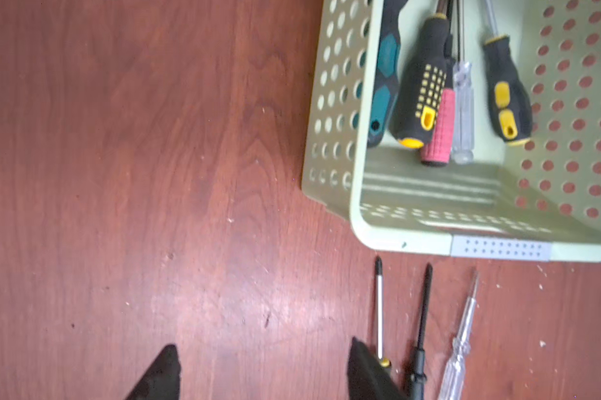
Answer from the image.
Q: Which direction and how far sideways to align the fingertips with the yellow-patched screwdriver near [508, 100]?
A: In the left-right direction, the yellow-patched screwdriver near [508, 100] is displaced from the claw by 7.7 inches to the right.
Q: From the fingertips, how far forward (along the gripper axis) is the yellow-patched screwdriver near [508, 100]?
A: The axial distance from the jaws to the yellow-patched screwdriver near [508, 100] is 7.7 inches.
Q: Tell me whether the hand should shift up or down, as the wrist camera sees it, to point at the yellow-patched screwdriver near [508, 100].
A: The gripper, to aim squarely at the yellow-patched screwdriver near [508, 100], must move in the image up.
